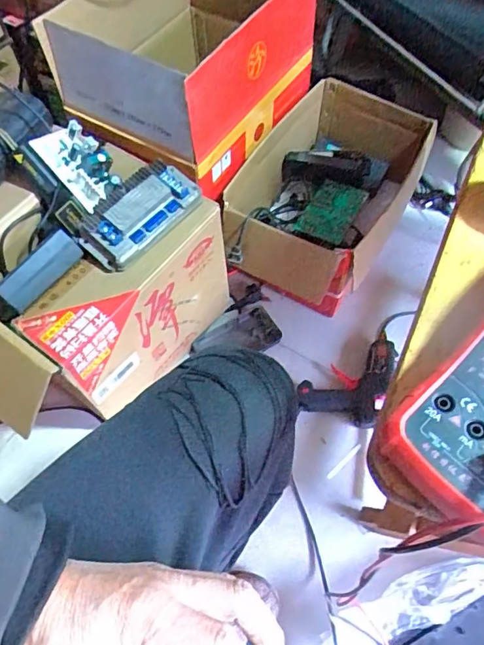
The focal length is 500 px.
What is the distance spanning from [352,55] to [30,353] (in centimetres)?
99.8

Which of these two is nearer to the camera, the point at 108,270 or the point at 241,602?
the point at 241,602

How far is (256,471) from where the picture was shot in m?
0.391

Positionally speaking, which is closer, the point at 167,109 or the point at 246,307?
the point at 167,109

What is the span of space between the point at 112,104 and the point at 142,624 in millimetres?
743

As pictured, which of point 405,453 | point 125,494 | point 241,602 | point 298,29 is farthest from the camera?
point 298,29

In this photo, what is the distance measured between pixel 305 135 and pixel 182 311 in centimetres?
49.4

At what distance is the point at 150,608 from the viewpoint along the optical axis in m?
0.276

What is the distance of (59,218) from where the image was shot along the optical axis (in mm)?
728

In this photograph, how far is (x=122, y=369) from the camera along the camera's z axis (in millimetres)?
742

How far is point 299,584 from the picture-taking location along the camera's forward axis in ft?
2.395

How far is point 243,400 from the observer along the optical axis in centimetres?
39.7

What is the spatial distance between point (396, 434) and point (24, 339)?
53.5cm

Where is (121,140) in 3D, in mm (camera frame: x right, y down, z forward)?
(-195, -295, 807)

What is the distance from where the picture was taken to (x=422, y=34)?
1032 millimetres

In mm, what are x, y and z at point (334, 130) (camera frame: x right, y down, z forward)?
(193, -401, 1037)

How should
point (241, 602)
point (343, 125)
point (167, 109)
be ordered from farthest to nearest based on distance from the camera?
point (343, 125) → point (167, 109) → point (241, 602)

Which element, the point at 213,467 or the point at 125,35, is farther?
the point at 125,35

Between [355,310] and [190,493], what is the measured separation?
0.731 m

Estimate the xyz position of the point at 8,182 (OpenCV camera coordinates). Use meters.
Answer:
(-0.351, -0.210, 0.746)

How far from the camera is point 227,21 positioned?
1.012 meters

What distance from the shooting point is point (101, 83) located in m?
0.781

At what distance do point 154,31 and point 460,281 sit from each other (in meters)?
0.907
